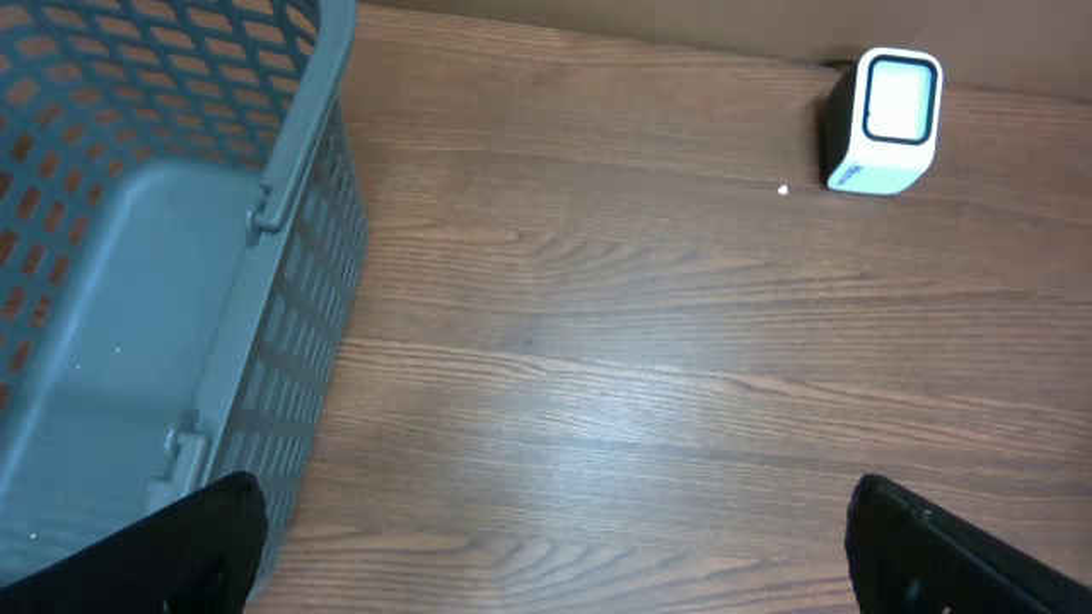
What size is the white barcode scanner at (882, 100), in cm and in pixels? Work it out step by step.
Actual size ≈ 14.1 cm
Endpoints: (875, 192), (887, 48)
Apparent size = √((887 − 875)² + (192 − 48)²) = 144 px
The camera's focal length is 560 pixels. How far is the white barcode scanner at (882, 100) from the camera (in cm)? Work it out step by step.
Distance = focal length × actual size ÷ apparent size = 560 × 14.1 ÷ 144 = 54.8 cm
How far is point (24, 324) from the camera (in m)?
0.448
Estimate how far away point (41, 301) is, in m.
0.462
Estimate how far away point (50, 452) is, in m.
0.459
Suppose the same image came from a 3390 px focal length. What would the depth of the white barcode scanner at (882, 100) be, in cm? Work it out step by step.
Distance = focal length × actual size ÷ apparent size = 3390 × 14.1 ÷ 144 = 331.9 cm
